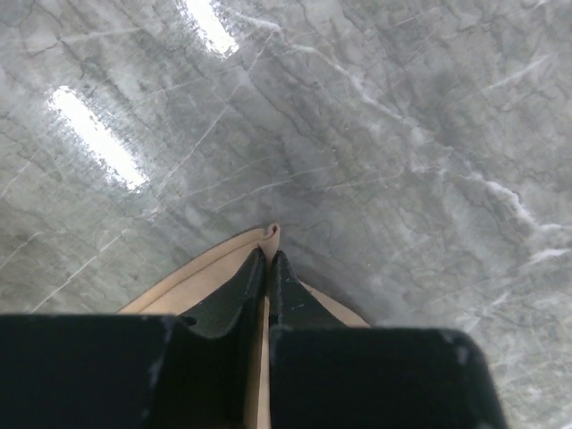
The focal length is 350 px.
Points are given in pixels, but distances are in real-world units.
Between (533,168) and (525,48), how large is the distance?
53mm

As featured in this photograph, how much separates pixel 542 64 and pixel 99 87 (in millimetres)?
178

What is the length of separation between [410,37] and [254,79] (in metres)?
0.063

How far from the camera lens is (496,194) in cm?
16.4

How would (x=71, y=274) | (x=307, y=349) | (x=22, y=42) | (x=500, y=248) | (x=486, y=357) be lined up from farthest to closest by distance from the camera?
1. (x=486, y=357)
2. (x=500, y=248)
3. (x=71, y=274)
4. (x=22, y=42)
5. (x=307, y=349)

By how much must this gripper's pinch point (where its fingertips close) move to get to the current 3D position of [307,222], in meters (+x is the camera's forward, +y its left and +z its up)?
(0.008, -0.016, 0.015)

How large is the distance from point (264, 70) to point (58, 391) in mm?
126

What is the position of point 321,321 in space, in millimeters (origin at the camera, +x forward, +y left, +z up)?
(78, -8, -23)

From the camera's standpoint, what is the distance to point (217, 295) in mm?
94

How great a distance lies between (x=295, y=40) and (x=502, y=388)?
229mm

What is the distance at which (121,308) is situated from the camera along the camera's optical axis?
0.528 feet

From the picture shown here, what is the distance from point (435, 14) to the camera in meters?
0.133

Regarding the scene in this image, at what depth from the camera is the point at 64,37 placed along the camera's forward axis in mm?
121

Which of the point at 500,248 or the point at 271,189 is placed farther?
the point at 500,248

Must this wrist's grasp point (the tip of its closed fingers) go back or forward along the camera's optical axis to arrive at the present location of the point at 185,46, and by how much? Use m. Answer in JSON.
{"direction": "back", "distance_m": 0.023}

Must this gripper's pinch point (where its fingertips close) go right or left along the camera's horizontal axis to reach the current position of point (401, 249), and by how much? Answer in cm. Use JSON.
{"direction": "right", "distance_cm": 6.2}

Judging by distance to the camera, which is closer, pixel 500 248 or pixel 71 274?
pixel 71 274

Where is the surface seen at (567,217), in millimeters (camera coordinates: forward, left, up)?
(173, -142, 0)

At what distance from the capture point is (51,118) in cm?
13.0

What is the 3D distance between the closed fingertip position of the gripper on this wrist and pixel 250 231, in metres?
0.016

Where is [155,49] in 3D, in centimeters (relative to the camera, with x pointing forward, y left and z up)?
(12.6, 4.7, 6.1)

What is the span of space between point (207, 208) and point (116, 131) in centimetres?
4.6

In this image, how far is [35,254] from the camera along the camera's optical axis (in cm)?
14.7

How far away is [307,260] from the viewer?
6.45 inches

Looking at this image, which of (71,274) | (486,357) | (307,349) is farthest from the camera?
(486,357)

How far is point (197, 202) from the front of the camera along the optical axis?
0.485 ft
